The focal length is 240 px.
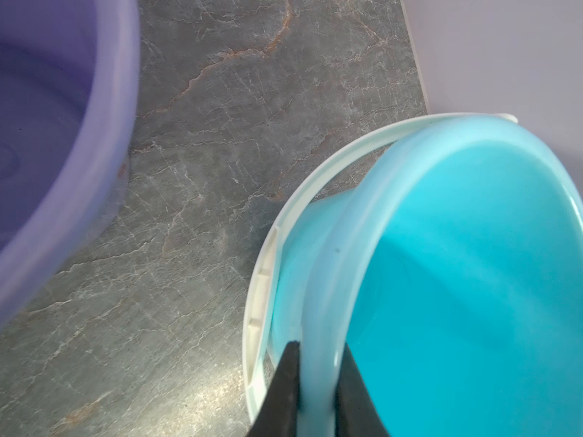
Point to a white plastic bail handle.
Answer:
[264,272]

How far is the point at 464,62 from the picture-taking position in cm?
36.2

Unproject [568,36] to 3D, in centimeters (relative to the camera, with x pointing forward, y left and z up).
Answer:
(27.6, -34.6, 21.3)

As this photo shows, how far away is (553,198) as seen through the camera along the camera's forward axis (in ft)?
0.364

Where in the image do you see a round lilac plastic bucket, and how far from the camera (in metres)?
(32, 132), 0.204 metres

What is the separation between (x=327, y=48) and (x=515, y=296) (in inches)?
12.68

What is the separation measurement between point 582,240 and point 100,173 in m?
0.210

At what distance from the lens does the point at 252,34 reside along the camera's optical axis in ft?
0.907

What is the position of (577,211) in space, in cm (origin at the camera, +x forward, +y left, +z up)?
(11.2, -14.3, 0.3)

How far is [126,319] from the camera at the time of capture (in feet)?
0.737

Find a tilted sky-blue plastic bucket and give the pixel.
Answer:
[468, 283]

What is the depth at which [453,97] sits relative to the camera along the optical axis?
0.387 metres

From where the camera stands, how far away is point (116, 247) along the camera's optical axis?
0.731 ft

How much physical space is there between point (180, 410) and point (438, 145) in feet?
0.951

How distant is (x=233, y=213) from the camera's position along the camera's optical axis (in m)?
0.262

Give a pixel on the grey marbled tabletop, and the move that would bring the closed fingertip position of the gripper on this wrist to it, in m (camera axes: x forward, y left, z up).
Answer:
[204, 190], offset (0.156, 0.093, 0.076)

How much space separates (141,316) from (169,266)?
4.4 cm

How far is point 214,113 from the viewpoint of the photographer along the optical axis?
258 millimetres

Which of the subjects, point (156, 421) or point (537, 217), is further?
point (156, 421)

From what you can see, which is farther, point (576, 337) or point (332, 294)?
point (576, 337)

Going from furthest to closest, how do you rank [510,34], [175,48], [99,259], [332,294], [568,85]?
1. [510,34]
2. [568,85]
3. [175,48]
4. [99,259]
5. [332,294]
